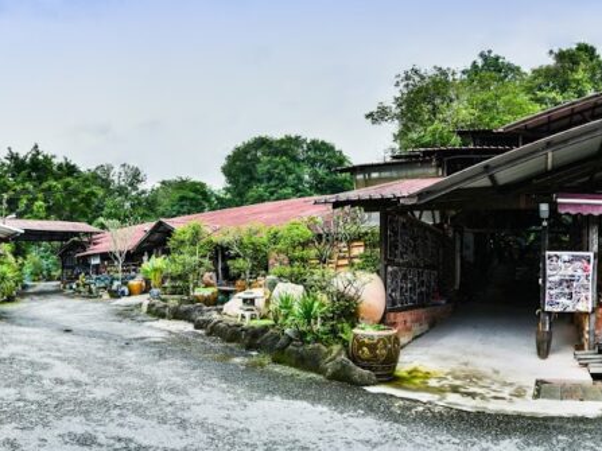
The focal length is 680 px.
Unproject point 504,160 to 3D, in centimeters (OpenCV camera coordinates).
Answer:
(268, -86, 923)

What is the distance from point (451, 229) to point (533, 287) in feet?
11.2

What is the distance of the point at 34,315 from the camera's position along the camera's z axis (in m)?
16.9

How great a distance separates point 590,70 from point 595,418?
81.7ft

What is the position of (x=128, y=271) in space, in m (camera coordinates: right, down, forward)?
(-6.89, 1.82, 26.68)

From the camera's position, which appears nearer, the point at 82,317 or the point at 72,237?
the point at 82,317

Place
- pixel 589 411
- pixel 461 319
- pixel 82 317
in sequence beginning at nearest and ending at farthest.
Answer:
pixel 589 411 < pixel 461 319 < pixel 82 317

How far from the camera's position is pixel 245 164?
45.2 meters

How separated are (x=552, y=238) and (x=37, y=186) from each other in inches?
1284

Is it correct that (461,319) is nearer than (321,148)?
Yes

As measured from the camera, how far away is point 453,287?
588 inches

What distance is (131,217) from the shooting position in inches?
1578

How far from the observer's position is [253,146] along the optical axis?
1827 inches

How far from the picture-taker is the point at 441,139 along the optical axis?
26580 mm

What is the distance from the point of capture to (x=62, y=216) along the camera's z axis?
39.9 m

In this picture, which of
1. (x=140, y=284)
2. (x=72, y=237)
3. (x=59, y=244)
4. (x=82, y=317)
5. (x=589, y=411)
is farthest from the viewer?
(x=59, y=244)

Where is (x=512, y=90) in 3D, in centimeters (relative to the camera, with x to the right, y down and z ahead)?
(849, -545, 2815)

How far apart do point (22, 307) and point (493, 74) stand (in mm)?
23798

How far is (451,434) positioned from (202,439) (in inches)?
94.1

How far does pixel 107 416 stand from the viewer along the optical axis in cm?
685

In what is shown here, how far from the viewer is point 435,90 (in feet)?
103

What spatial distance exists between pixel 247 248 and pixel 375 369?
31.7ft

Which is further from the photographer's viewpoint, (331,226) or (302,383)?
(331,226)
